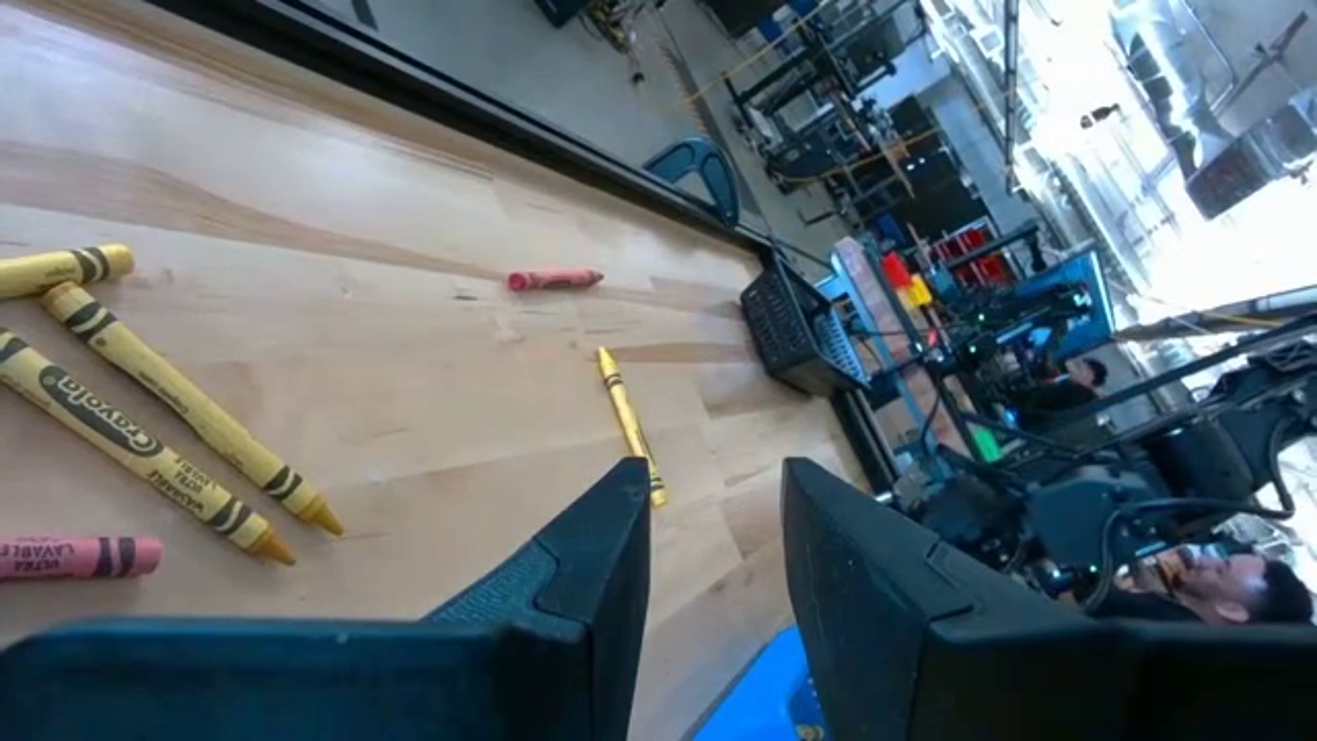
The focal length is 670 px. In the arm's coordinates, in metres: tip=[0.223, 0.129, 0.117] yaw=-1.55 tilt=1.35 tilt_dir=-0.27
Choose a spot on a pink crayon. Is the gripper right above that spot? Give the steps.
Pink crayon: at (38, 556)
Where the gripper would land: (277, 710)
Gap right in the image ≈ -0.063 m
Gap up in the image ≈ 0.008 m
Image right, in the arm's axes = (cos(yaw), sin(yaw)) = (cos(-1.55), sin(-1.55)) = (0.021, -1.000)
Image up, in the arm's axes = (-sin(yaw), cos(yaw)) = (1.000, 0.021)
Move = gap right × image right + gap up × image up = -0.063 × (0.021, -1.000) + 0.008 × (1.000, 0.021) = (0.007, 0.063) m
Target = tip + move = (0.223, 0.129) + (0.007, 0.063) = (0.230, 0.192) m
Distance to move = √(0.007² + 0.063²) = 0.063 m
Lined up (within 0.02 m)? 0.063 ≥ 0.02, so no
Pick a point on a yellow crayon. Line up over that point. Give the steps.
Yellow crayon: at (70, 305)
Where the gripper would land: (277, 710)
Gap right in the image ≈ -0.093 m
Gap up in the image ≈ 0.065 m
Image right, in the arm's axes = (cos(yaw), sin(yaw)) = (cos(-1.55), sin(-1.55)) = (0.021, -1.000)
Image up, in the arm's axes = (-sin(yaw), cos(yaw)) = (1.000, 0.021)
Move = gap right × image right + gap up × image up = -0.093 × (0.021, -1.000) + 0.065 × (1.000, 0.021) = (0.063, 0.094) m
Target = tip + move = (0.223, 0.129) + (0.063, 0.094) = (0.286, 0.223) m
Distance to move = √(0.063² + 0.094²) = 0.113 m
Lined up to begin with (within 0.02 m)? 0.113 ≥ 0.02, so no
